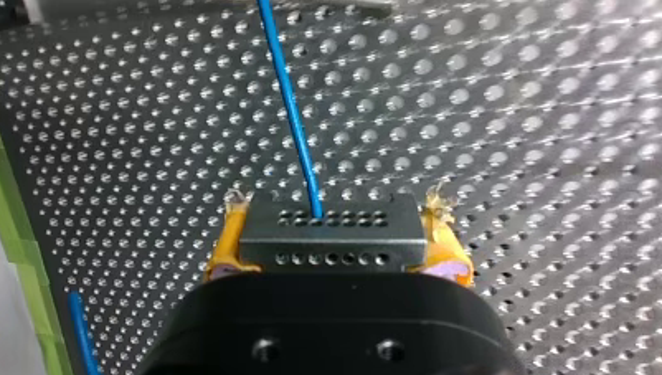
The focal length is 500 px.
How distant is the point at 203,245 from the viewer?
16.21 inches

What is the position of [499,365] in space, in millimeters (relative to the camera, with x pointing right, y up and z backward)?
(24, -26, -72)

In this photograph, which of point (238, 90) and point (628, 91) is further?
point (238, 90)

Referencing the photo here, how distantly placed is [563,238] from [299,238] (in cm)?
24.1

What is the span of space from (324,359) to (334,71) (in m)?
0.276

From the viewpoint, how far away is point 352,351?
0.073 metres

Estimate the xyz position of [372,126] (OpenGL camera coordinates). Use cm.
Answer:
(2.7, 4.0, -32.8)

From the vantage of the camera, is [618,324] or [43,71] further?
[43,71]

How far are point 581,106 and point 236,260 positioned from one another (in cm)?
24.4

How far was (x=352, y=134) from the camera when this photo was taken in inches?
13.19

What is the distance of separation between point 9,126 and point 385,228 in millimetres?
467

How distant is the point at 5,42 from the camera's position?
0.434 m

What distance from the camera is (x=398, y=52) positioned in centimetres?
30.9

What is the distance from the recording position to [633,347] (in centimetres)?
30.3

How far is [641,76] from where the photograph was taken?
0.880 ft

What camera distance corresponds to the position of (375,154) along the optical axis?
332 millimetres

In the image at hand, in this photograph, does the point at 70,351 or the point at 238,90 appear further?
the point at 70,351

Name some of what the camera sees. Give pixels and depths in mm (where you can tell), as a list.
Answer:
- blue cable [288, 96]
- black connector [329, 245]: 110 mm
